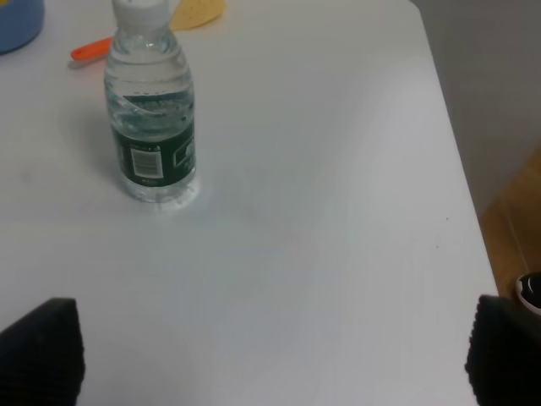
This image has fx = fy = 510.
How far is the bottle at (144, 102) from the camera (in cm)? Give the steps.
Real size ≈ 5.8 cm
Opposite edges: (106, 104), (193, 100)
Apparent size = √((193 - 106)² + (104 - 100)²) = 87 px
Distance from the camera = focal length × real size / apparent size = 510 × 5.8 / 87 = 34.0 cm
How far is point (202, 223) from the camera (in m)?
0.417
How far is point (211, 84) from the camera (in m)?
0.513
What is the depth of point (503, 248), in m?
1.437
